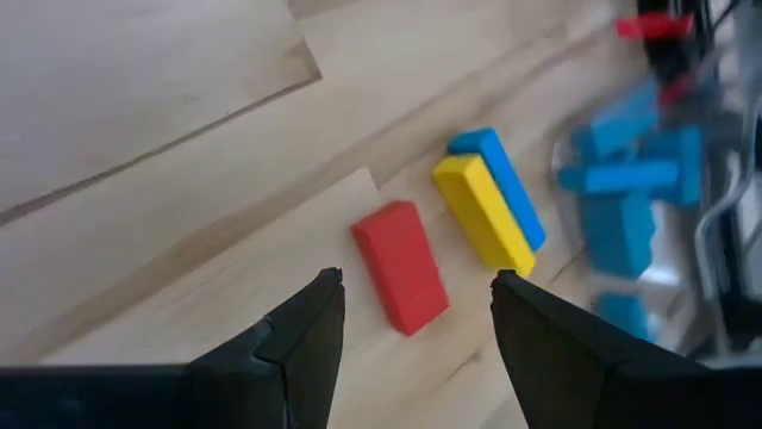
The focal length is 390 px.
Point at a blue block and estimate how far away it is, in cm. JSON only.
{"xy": [474, 142], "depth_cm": 19.6}
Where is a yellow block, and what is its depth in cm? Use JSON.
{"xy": [461, 174], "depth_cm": 19.1}
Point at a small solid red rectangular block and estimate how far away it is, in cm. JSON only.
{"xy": [389, 234], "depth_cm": 18.1}
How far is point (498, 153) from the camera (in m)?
0.198
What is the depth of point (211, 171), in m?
0.150
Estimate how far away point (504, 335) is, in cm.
9.5
